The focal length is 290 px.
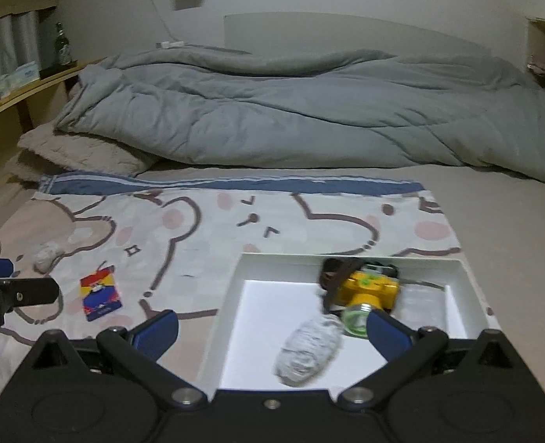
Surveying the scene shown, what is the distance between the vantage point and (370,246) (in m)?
0.458

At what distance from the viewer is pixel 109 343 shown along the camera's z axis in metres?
0.074

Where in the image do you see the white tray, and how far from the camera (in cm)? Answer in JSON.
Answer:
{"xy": [230, 305], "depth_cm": 34.1}

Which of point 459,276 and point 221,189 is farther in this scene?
point 221,189

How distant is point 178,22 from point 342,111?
2.799ft

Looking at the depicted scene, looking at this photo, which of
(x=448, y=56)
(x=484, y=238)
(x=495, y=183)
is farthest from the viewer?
(x=448, y=56)

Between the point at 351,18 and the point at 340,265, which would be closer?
the point at 340,265

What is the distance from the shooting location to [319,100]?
27.69 inches

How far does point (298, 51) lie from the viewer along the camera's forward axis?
1.007 metres

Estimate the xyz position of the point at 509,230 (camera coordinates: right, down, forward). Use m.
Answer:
(0.509, 0.011, 0.474)

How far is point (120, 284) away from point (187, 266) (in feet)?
0.379

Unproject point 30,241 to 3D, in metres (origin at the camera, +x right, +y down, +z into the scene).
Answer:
(-0.533, 0.034, 0.476)

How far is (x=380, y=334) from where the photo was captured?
10.8 centimetres

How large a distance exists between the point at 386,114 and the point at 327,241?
41.3 centimetres

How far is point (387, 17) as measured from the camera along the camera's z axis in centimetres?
89.6

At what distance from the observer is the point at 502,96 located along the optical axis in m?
0.719

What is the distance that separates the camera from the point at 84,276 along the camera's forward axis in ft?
1.388

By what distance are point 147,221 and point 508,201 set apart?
32.88 inches
